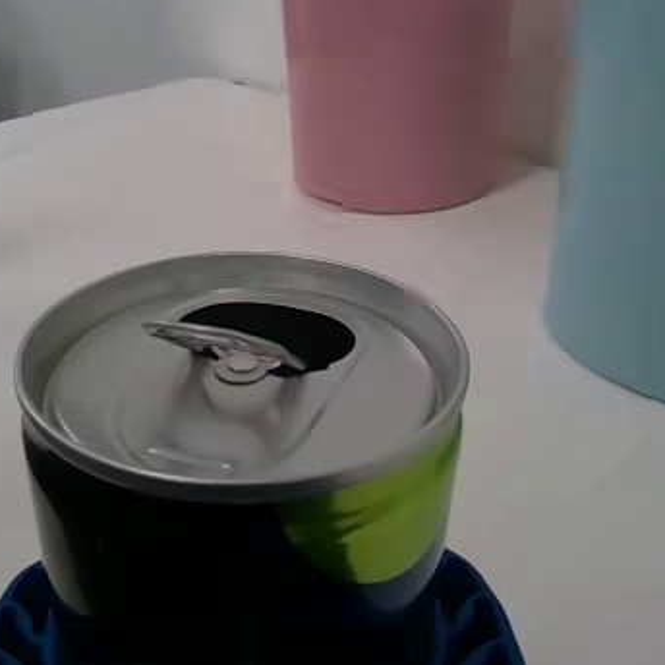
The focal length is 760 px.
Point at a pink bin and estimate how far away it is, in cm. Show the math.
Location: (395, 16)
Opposite edges: (285, 33), (511, 18)
Size in the image = √((511 - 285)² + (33 - 18)²) = 226 px
Real size ≈ 14.6 cm
Distance = focal length · real size / size in the image = 760 · 14.6 / 226 = 49.1 cm
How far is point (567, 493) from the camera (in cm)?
27.9
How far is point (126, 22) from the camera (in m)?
1.106
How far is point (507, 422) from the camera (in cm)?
31.8
